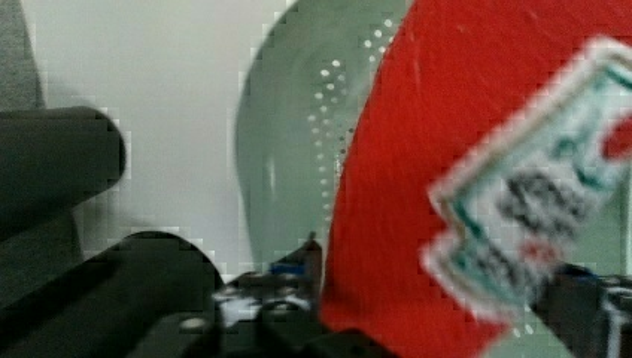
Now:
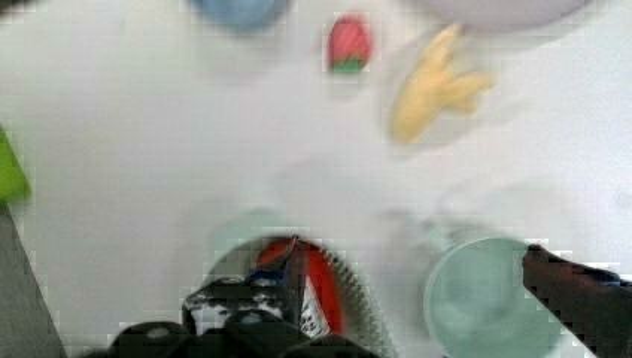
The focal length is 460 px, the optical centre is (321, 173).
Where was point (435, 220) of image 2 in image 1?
out of view
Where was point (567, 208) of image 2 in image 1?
out of view
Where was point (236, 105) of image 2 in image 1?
out of view
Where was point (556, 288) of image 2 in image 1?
on the gripper
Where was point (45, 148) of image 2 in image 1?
out of view
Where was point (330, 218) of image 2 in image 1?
out of view
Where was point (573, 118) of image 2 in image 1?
out of view
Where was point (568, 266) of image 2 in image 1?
on the gripper
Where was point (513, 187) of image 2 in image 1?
out of view
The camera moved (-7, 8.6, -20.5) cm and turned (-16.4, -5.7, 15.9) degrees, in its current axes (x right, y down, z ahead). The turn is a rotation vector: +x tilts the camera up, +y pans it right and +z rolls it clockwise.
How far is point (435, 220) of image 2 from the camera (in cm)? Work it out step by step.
In image 1: out of view, so can't triangulate
Depth by eye ~ 47.1 cm
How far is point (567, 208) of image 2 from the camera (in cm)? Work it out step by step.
In image 1: out of view, so can't triangulate
Depth by eye ~ 46.7 cm
